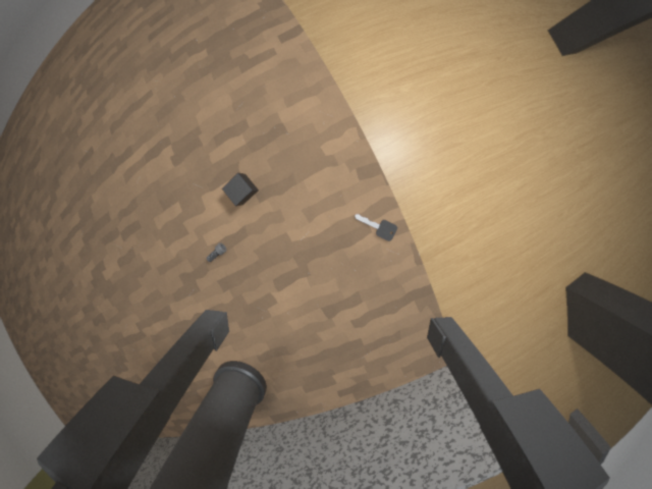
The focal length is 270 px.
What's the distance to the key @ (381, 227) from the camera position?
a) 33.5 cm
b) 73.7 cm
a) 33.5 cm
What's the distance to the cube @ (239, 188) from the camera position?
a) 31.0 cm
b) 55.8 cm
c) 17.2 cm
a) 31.0 cm
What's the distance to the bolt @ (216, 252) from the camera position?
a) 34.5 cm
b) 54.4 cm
a) 34.5 cm
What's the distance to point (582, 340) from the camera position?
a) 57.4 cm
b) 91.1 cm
b) 91.1 cm
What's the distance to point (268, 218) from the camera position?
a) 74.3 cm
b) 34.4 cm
b) 34.4 cm
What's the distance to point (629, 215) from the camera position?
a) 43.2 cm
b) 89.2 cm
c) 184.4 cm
b) 89.2 cm
